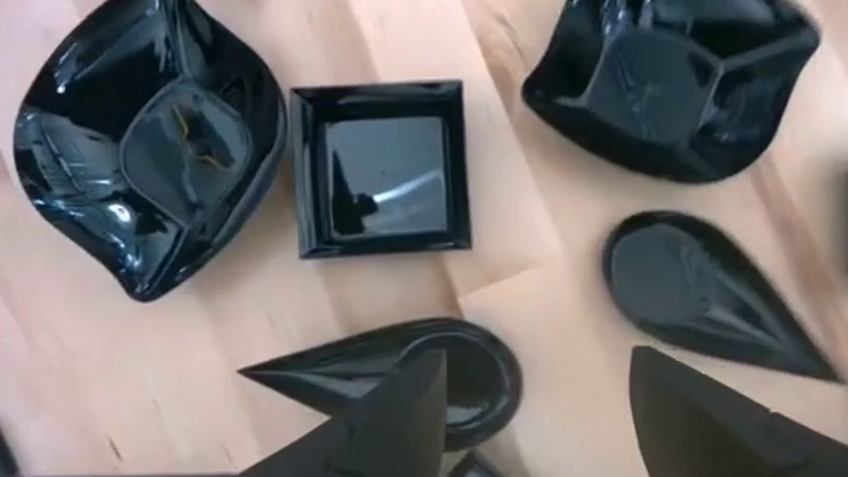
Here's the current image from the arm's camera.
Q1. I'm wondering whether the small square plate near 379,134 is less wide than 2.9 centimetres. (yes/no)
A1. no

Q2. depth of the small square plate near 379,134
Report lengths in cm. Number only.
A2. 19.0

